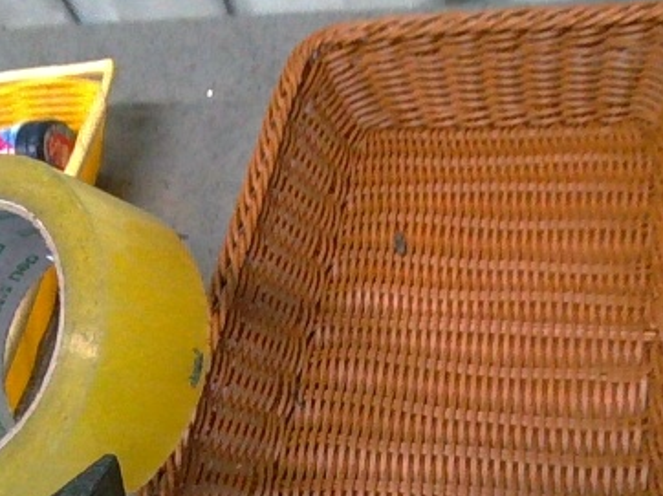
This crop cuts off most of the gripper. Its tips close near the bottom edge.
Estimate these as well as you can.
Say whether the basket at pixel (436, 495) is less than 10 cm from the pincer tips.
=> Nope
